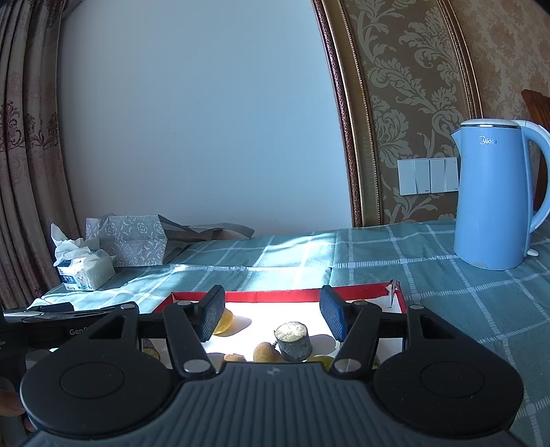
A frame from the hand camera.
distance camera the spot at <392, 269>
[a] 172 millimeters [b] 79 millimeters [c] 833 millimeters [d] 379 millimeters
d
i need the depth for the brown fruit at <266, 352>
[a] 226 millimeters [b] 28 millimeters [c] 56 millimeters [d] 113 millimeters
a
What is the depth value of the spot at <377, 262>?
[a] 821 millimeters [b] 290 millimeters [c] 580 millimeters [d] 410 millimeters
d
